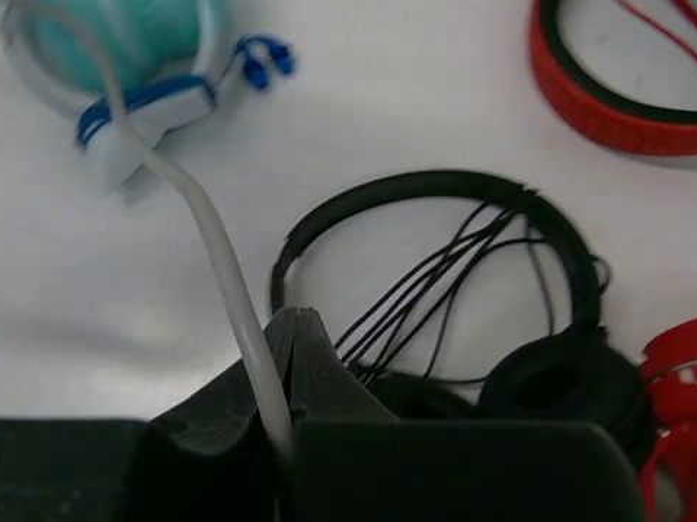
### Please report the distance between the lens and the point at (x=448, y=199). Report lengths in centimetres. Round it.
33 cm

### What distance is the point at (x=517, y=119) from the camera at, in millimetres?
342 mm

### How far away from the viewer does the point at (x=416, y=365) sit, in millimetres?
299 mm

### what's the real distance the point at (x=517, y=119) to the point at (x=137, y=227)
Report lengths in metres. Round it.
0.24 m

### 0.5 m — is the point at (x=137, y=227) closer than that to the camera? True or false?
True

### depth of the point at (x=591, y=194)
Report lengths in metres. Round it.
0.32 m

